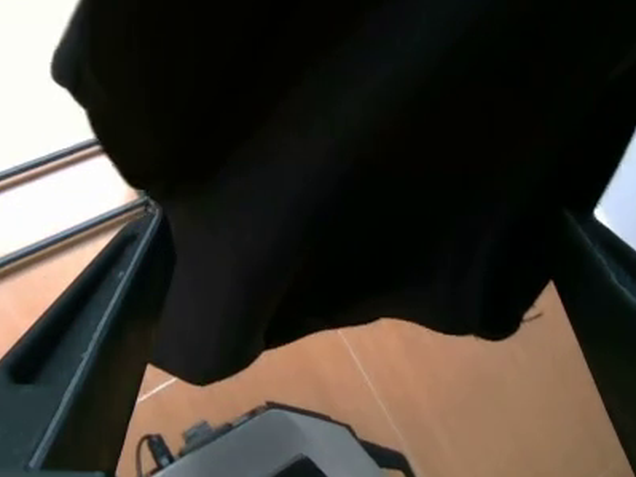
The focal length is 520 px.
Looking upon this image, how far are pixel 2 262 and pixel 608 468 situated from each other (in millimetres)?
1520

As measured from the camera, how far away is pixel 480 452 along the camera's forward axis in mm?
1221

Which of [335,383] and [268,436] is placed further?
[335,383]

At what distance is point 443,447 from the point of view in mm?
1194

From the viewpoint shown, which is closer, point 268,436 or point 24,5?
point 268,436

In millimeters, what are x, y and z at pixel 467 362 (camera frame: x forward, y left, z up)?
(1275, -372, -309)

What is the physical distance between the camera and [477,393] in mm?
1261

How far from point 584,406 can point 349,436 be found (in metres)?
0.815

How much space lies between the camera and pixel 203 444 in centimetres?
81.6

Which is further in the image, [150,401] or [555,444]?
[555,444]

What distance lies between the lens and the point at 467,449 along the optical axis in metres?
1.213

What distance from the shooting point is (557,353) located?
4.509 feet

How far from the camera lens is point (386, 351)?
1.208 meters

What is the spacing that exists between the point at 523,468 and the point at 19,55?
1.490m

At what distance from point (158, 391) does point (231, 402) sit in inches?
5.87

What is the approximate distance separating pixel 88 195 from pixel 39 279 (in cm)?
19.6

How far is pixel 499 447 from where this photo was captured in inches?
48.80

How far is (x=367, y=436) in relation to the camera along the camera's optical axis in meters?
1.138

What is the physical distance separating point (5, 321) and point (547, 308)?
4.262 feet

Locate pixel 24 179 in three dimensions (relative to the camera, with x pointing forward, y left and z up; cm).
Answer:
(104.7, 59.2, 11.9)

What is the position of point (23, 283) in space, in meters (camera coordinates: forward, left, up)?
(1.003, 0.572, -0.087)
